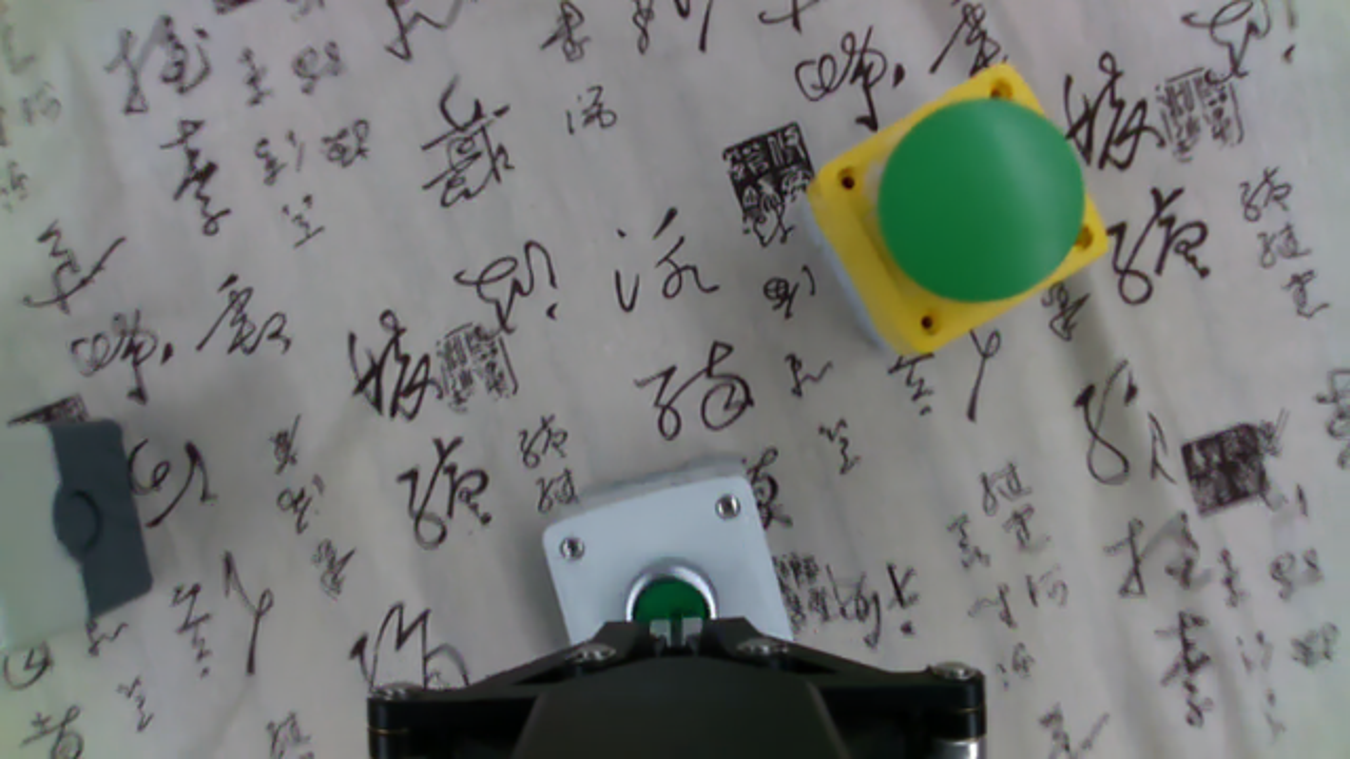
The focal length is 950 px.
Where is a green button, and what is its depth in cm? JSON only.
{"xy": [981, 201], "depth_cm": 27.8}
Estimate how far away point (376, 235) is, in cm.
36.7
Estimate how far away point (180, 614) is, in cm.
37.7
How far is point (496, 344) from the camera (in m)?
0.368
